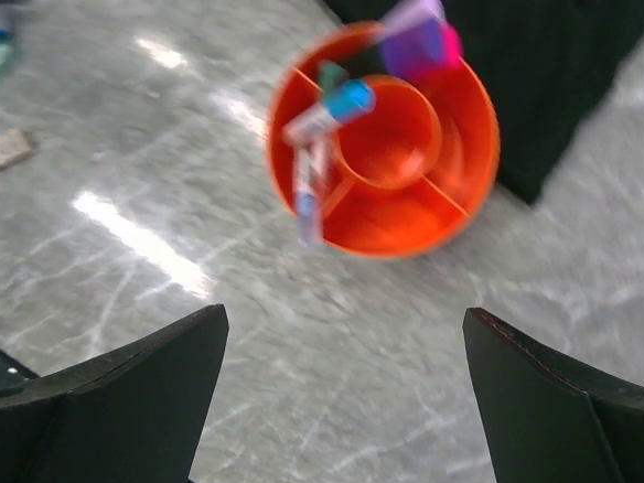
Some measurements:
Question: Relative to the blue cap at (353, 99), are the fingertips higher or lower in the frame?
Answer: lower

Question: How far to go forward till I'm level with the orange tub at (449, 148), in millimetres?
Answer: 212mm

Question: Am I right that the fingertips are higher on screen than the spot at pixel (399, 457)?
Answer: yes

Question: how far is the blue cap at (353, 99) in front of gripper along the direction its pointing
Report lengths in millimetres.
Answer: 114mm

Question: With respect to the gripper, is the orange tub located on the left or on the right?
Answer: right

